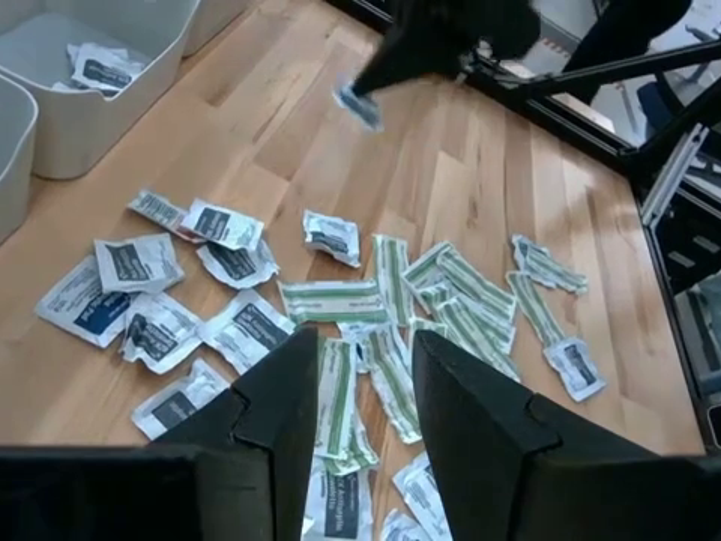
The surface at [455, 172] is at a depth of 21.9 inches.
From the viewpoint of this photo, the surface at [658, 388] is 19.3 inches away.
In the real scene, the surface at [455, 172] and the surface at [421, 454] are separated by 13.2 inches, point to point.
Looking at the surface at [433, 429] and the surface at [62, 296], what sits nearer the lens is the surface at [433, 429].
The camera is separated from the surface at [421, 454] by 12.8 inches.
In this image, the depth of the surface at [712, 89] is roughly 26.2 inches.
